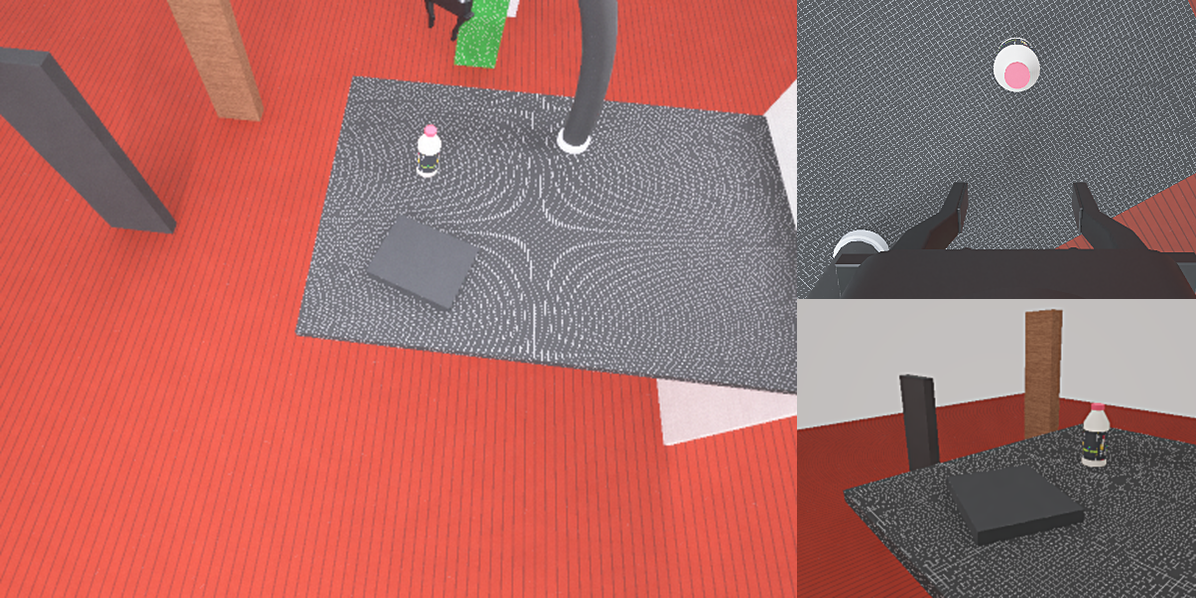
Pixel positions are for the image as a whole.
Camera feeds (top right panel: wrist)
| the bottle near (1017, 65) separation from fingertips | 26 centimeters |
